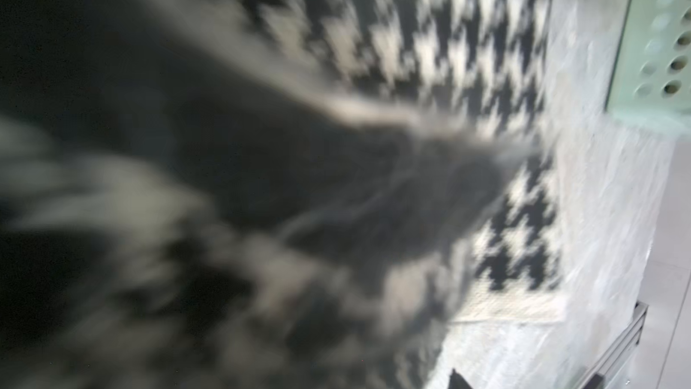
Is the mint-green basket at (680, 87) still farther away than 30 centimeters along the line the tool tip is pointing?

nope

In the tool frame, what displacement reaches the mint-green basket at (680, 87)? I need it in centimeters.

right 21.8 centimeters, up 7.2 centimeters, forward 15.5 centimeters

